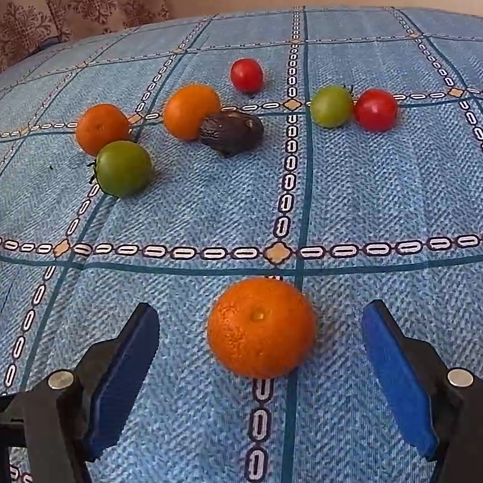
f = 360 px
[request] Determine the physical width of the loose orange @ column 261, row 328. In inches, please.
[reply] Roughly 1.5 inches.
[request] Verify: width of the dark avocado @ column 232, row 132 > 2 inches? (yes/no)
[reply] no
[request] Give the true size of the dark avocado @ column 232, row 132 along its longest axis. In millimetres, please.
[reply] Roughly 38 millimetres at its longest.
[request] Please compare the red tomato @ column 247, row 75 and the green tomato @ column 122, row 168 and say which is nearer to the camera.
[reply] The green tomato is nearer.
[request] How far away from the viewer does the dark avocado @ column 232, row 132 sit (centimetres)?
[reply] About 20.3 centimetres from the camera.
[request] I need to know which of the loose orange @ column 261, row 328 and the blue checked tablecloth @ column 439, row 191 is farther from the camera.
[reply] The blue checked tablecloth sits farther back.
